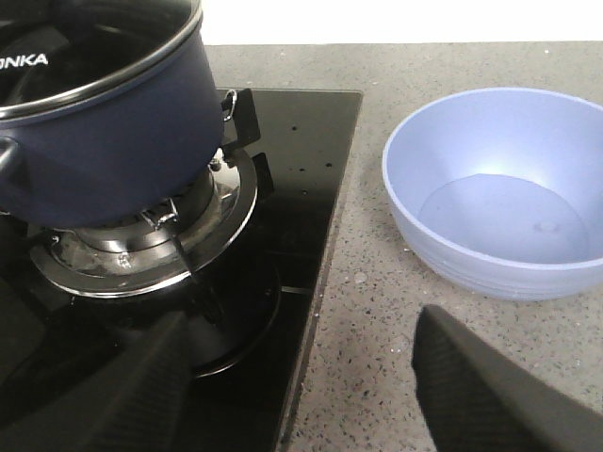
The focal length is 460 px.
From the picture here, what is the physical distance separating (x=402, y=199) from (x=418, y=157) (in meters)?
0.03

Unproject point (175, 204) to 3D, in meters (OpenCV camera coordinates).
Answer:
(-0.091, -0.008, 0.324)

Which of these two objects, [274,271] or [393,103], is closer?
[274,271]

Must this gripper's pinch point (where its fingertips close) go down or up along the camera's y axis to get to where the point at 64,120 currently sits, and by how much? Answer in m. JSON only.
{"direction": "up", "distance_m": 0.078}

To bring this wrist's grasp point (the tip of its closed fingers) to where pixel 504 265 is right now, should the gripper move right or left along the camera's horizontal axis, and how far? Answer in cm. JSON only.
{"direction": "right", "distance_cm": 9.2}

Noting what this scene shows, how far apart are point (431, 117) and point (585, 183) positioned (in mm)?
101

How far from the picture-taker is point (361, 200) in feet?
1.18

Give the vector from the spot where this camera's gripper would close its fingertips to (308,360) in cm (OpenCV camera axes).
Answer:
(0.1, 5.4, 15.7)

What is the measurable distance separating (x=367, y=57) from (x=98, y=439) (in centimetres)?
49.1

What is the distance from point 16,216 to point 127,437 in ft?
0.82

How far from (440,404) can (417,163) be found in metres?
0.23

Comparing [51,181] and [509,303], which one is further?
[509,303]

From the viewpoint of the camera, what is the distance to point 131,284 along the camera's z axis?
0.31m

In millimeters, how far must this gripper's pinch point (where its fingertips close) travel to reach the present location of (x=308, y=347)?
169

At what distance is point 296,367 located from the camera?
271 mm

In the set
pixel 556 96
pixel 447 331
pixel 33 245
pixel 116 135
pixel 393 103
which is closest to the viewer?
pixel 447 331

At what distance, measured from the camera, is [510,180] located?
1.062 ft

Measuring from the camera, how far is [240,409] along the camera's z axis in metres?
0.26

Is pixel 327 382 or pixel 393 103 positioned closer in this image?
pixel 327 382

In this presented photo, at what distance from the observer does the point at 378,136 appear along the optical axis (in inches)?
16.11

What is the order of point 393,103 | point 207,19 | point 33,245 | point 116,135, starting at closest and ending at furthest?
point 116,135, point 33,245, point 393,103, point 207,19

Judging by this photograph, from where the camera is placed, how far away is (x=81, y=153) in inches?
9.35

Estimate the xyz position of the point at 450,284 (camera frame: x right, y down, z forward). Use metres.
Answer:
(0.094, 0.044, 0.297)

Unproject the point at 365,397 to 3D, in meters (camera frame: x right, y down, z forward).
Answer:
(0.033, 0.100, 0.256)

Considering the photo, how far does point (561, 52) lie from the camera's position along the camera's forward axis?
1.518ft

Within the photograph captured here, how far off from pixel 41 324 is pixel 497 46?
0.48 meters

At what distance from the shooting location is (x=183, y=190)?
32.9 cm
